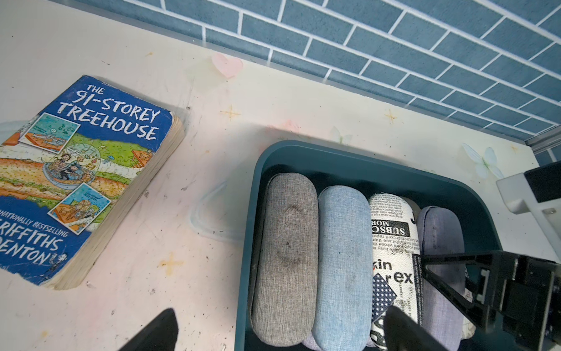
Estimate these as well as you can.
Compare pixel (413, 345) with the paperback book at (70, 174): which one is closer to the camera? Should be pixel (413, 345).
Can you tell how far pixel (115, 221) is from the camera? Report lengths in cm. Looks like 22 centimeters.
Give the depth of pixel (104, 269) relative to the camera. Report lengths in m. The depth is 0.21 meters.
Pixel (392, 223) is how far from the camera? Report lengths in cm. Roughly 24 centimeters.
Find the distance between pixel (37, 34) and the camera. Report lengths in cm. I'd say 30 centimeters.
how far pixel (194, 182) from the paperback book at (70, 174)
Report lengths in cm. roughly 12 centimeters
